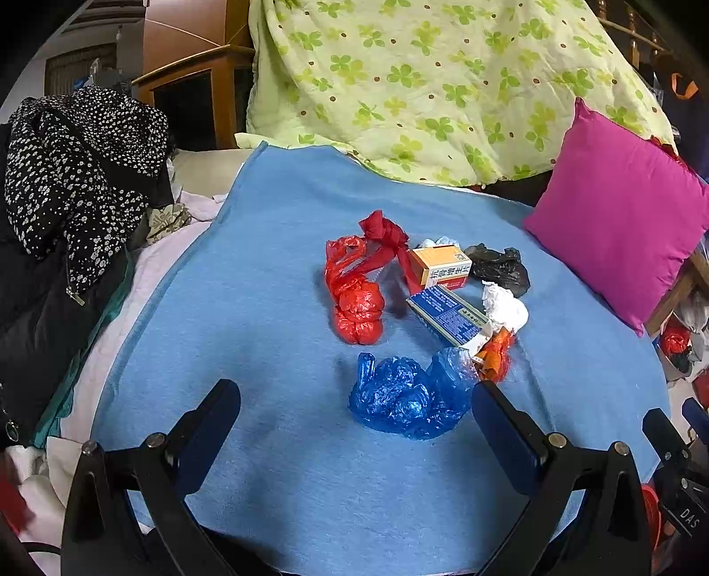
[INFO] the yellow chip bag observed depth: not in frame
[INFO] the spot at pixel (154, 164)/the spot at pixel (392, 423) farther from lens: the spot at pixel (154, 164)
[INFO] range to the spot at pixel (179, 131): 67.5 centimetres
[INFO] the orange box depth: 33.1 centimetres
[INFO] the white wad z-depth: 29.5 centimetres
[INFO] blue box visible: Y
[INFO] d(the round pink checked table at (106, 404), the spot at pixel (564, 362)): round pink checked table not found
